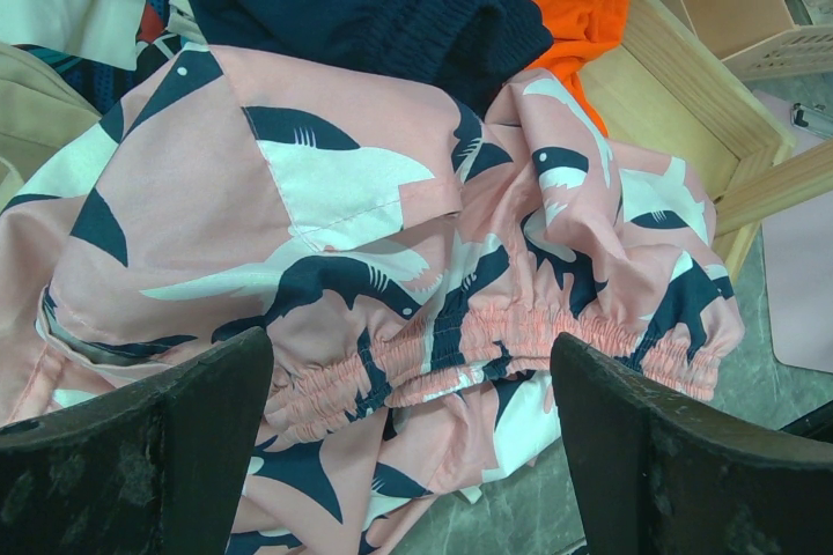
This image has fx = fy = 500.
<question>Looking at the image, how far left or right of the fingertips is the shorts seen at (324, 197)? Measure in cm. Reply in plain English.</question>
<answer>I'd say 3.8 cm left.</answer>
